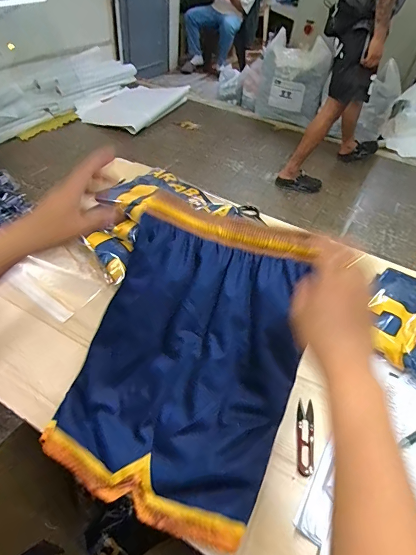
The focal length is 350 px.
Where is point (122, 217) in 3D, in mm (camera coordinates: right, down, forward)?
(-167, -118, 675)

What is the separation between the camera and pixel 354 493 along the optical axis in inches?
9.79

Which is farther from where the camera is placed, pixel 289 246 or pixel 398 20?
pixel 398 20

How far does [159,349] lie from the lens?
1.642ft

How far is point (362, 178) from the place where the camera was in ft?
7.682

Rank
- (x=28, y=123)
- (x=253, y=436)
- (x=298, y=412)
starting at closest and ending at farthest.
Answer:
(x=253, y=436) < (x=298, y=412) < (x=28, y=123)

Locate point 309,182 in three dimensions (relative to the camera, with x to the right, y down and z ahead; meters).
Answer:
(0.646, -0.601, 2.216)

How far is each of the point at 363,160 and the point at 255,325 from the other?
2.513m

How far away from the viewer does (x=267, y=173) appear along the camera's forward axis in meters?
2.303

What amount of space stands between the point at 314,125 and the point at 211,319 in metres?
1.864

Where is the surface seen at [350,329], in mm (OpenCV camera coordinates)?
(124, 45, 304)

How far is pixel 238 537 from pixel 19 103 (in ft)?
9.357

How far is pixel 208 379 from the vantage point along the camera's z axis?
47.6cm

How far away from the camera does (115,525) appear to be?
846 mm

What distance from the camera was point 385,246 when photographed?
192.2 cm

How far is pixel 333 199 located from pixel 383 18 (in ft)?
2.934

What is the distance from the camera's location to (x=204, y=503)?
0.420m

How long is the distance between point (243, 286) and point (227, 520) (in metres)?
0.286

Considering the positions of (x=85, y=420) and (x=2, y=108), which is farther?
(x=2, y=108)

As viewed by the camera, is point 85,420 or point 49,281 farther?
point 49,281

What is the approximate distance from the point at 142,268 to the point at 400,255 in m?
1.774

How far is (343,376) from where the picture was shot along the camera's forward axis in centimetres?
28.3

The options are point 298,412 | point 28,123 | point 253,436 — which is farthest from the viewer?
point 28,123
